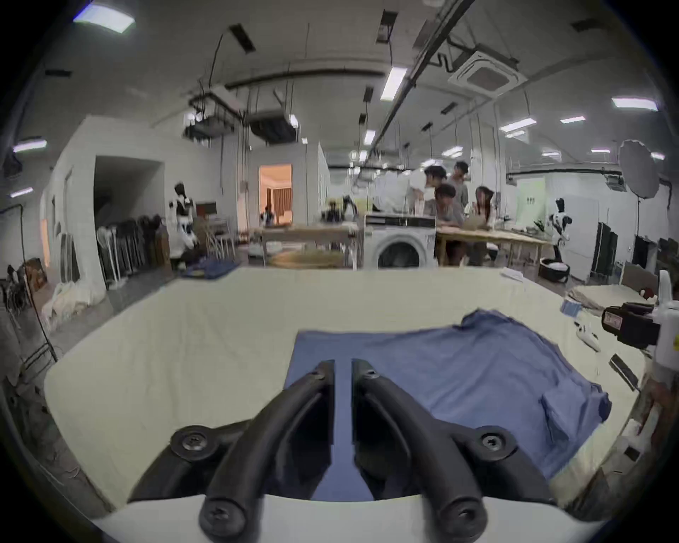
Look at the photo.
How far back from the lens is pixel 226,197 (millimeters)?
about 5136 mm

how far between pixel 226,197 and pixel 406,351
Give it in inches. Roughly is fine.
about 250 in

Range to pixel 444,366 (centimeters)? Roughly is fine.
about 35 cm

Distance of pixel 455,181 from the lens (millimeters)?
about 2283 mm

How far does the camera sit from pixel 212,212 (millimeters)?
about 4616 mm

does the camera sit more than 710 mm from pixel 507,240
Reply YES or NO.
YES

